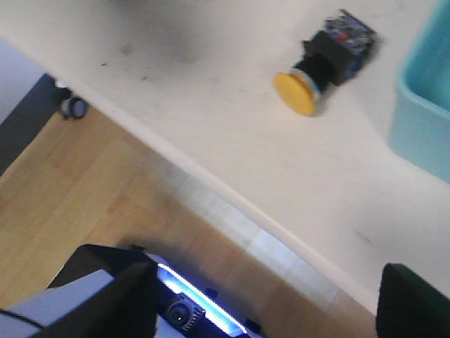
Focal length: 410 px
At what distance from the camera does the yellow button appear? Answer in mm. Answer in a sentence. -> Its depth is about 306 mm.
